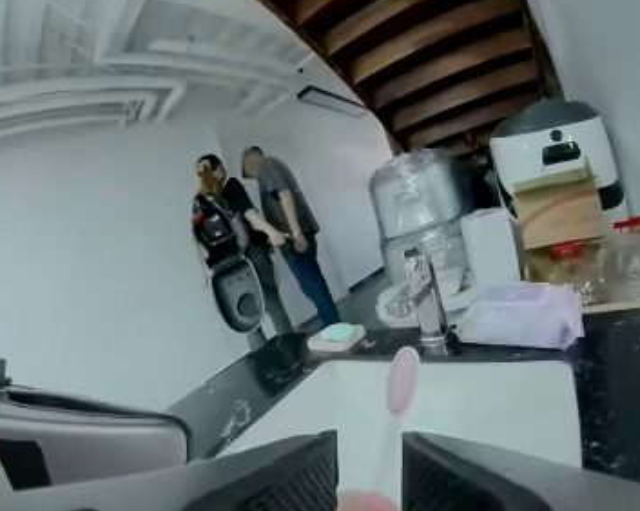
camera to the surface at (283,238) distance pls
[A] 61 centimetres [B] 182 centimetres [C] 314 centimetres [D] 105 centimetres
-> [B]
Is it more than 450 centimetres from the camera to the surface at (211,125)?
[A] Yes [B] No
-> [B]
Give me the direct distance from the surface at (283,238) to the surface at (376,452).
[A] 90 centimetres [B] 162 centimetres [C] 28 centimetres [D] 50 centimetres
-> [B]
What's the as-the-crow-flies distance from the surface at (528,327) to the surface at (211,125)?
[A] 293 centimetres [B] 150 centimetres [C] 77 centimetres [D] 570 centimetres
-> [A]
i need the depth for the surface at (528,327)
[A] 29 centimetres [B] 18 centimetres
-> [A]
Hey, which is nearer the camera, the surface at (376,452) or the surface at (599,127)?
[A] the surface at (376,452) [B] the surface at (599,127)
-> [A]
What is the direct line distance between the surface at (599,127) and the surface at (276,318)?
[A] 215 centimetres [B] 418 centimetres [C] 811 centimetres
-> [A]
